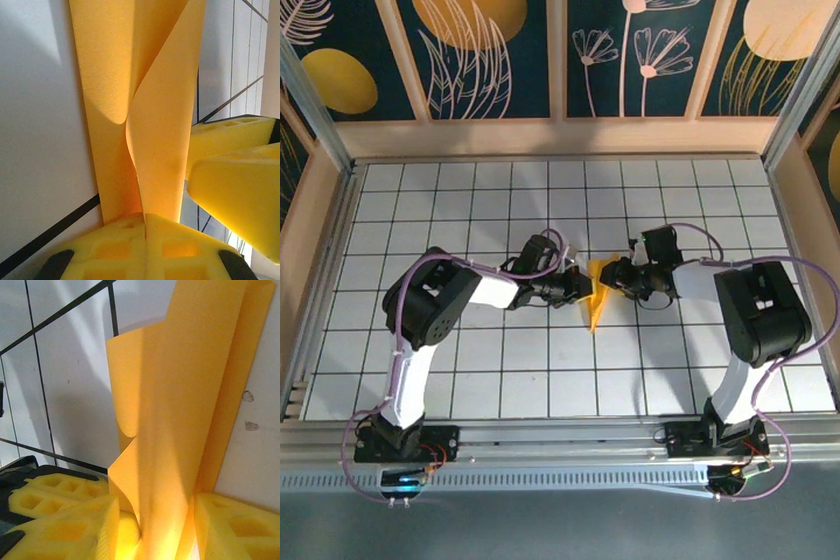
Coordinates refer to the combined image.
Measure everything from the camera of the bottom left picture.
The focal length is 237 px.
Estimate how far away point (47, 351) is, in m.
0.171
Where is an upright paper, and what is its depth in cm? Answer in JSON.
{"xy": [181, 381], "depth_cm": 7.6}
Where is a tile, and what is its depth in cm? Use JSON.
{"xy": [73, 386], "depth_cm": 15.4}
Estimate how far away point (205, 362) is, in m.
0.072
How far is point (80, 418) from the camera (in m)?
0.154
